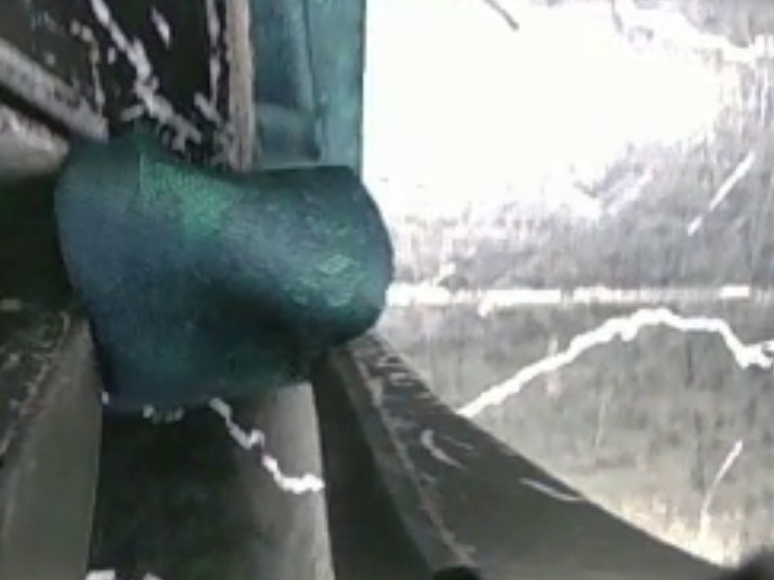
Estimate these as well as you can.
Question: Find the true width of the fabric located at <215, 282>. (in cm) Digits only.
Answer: 3.6

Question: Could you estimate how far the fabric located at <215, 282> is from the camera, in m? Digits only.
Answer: 0.132

